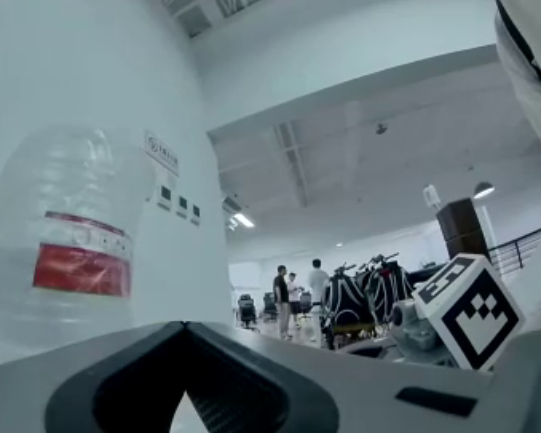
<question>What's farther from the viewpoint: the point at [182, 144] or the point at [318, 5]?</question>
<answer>The point at [318, 5], it's more distant.</answer>
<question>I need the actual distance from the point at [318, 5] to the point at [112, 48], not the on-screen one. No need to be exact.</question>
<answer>Roughly 1.8 m.</answer>
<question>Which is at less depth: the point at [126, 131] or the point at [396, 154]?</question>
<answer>The point at [126, 131] is closer to the camera.</answer>
